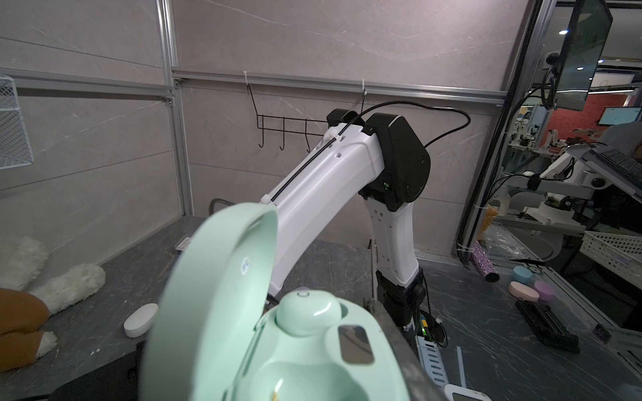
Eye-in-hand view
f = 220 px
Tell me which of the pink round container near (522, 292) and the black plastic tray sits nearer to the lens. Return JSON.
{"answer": "black plastic tray"}
